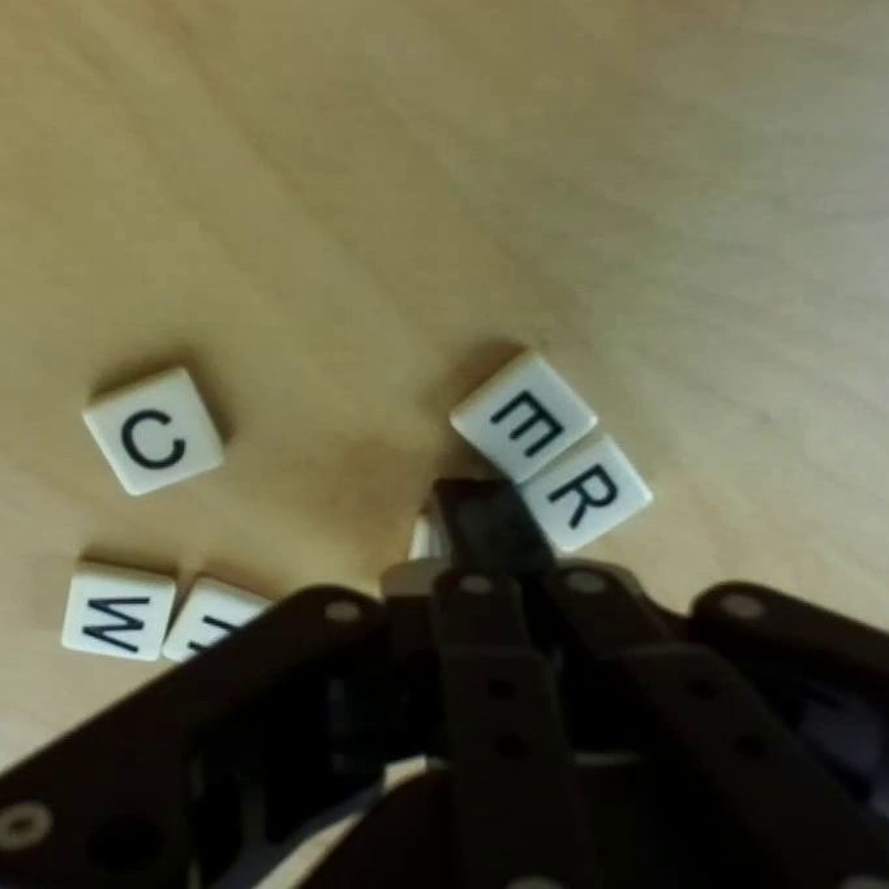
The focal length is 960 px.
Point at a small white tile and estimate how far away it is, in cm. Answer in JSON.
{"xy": [525, 417], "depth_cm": 16.1}
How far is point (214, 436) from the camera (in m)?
0.163
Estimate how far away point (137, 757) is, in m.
0.094
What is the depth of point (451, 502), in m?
0.157
